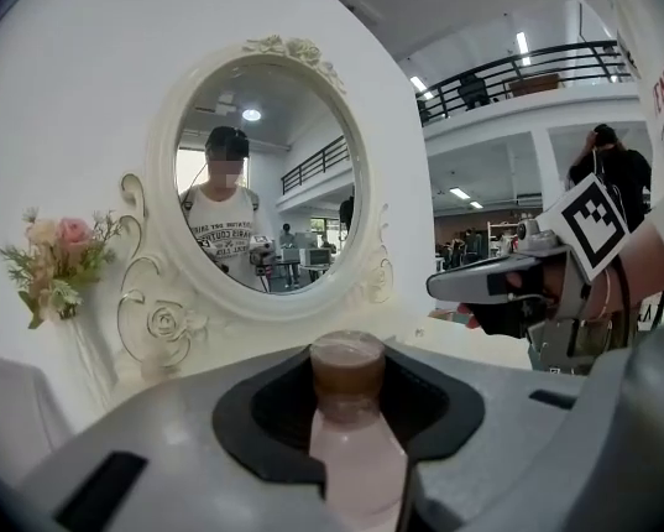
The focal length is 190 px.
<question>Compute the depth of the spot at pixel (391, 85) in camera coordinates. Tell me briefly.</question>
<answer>In this image, the depth of the spot at pixel (391, 85) is roughly 61.8 cm.</answer>
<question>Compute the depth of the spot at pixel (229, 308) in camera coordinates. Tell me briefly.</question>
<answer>In this image, the depth of the spot at pixel (229, 308) is roughly 29.8 cm.</answer>
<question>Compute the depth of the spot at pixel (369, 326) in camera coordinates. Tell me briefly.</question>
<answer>In this image, the depth of the spot at pixel (369, 326) is roughly 53.7 cm.</answer>
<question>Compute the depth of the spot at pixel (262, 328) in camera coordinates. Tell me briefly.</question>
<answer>In this image, the depth of the spot at pixel (262, 328) is roughly 34.6 cm.</answer>
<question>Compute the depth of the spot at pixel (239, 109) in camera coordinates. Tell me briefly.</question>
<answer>In this image, the depth of the spot at pixel (239, 109) is roughly 30.7 cm.</answer>
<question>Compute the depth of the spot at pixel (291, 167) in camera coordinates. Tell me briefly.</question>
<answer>In this image, the depth of the spot at pixel (291, 167) is roughly 40.8 cm.</answer>
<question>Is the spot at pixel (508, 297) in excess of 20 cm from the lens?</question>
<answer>no</answer>
